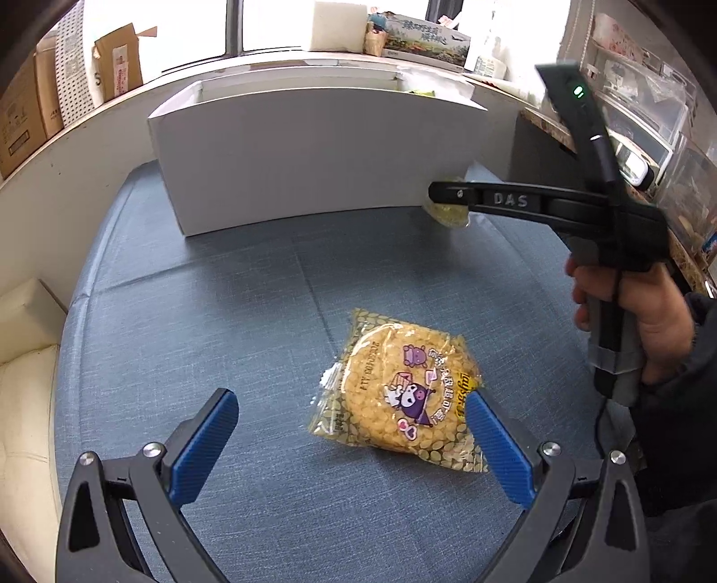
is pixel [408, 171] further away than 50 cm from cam nope
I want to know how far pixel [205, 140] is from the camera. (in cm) about 15.2 cm
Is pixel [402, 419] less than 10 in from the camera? yep
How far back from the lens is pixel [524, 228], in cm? about 28.2 cm
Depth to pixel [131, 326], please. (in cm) about 16.0 cm
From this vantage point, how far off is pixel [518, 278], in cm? about 23.0 cm
